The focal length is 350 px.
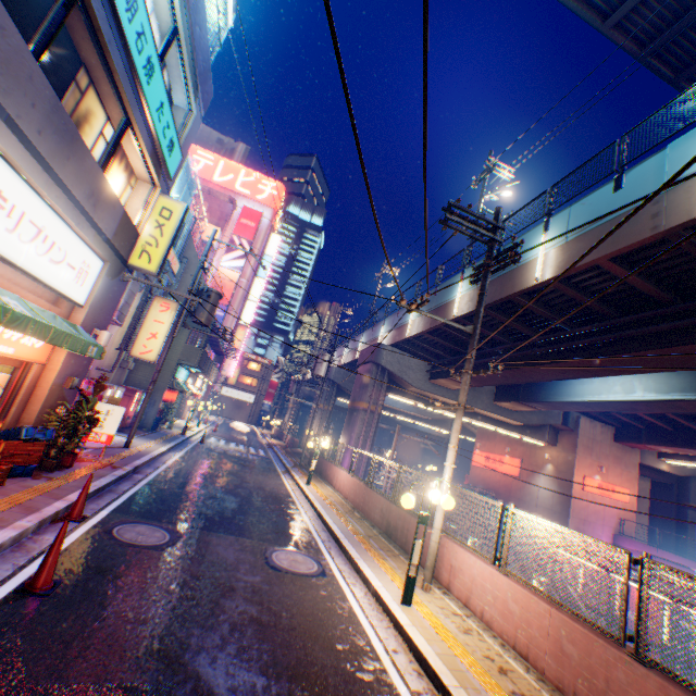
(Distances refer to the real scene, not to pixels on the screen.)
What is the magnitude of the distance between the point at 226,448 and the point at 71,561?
18398mm

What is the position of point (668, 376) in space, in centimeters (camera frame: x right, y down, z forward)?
(1409, 127, 1531)

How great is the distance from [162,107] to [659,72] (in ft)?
79.1

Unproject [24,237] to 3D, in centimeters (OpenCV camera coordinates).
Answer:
(-582, -199, 626)

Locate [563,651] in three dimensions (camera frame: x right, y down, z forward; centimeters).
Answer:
(324, 457, 523)

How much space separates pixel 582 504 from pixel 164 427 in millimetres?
30438

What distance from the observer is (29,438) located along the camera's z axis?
755 centimetres

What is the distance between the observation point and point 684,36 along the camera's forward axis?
16641mm

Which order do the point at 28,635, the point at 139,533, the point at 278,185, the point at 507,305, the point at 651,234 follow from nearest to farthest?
the point at 28,635, the point at 139,533, the point at 651,234, the point at 507,305, the point at 278,185

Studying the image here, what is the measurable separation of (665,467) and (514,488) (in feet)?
40.5

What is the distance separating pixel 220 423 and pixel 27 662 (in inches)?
1732

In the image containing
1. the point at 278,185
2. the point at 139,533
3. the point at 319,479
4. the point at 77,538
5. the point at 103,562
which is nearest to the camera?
the point at 103,562

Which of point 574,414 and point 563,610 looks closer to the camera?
point 563,610

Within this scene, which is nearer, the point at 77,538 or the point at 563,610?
the point at 563,610

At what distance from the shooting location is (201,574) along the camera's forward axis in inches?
239

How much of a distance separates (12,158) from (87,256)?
324 cm

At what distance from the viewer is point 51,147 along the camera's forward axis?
602 cm

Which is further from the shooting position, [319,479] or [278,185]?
[278,185]

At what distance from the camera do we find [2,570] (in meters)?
4.70

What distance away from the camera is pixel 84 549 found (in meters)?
5.82

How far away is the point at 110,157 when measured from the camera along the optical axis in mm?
7938

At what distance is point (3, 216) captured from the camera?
5688mm

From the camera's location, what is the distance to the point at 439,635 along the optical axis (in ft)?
19.1
